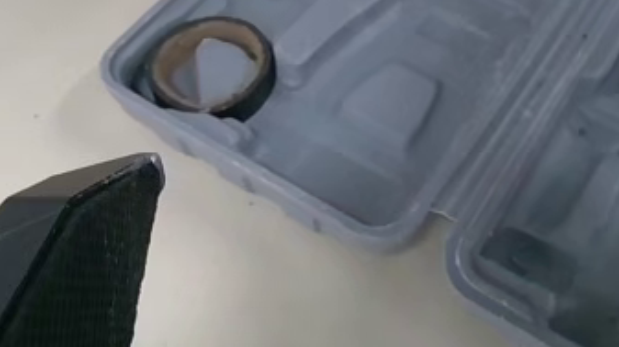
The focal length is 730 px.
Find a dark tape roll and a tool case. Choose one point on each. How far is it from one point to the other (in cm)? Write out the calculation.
Dark tape roll: pixel (182, 39), depth ≈ 25.4 cm
Tool case: pixel (467, 90), depth ≈ 24.5 cm
Gap in the image plane ≈ 10.0 cm
Depth gap = 25.4 − 24.5 = 0.9 cm
Straight-line distance = √(gap in the image plane² + depth gap²) = √(10.0² + 0.9²) = 10.0 cm
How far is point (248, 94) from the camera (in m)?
0.24
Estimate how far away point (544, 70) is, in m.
0.23
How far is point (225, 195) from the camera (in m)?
0.23
